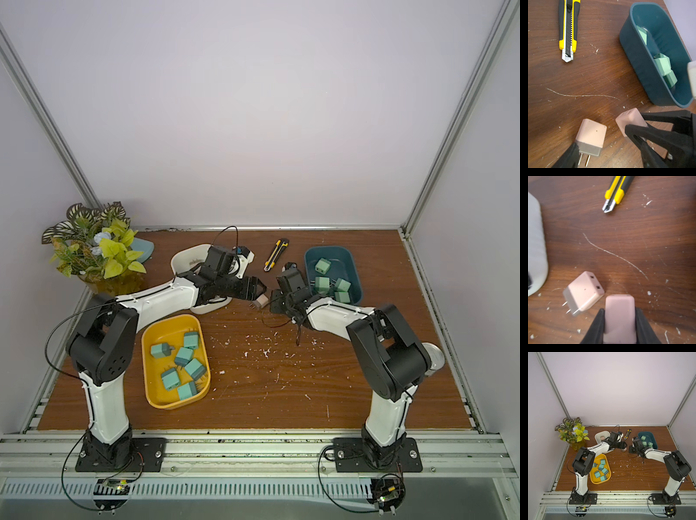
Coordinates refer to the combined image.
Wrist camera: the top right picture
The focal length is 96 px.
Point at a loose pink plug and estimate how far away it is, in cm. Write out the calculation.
Location: (591, 135)
Edge pixels: (575, 138), (601, 148)
Apparent size = sqrt((601 - 575)^2 + (148 - 138)^2) = 28 px
Real size: about 4.2 cm
Depth = focal length * real size / apparent size = 96 * 4.2 / 28 = 14.4 cm
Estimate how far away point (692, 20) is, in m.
0.43
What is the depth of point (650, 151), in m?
0.08
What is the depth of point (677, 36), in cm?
26.9
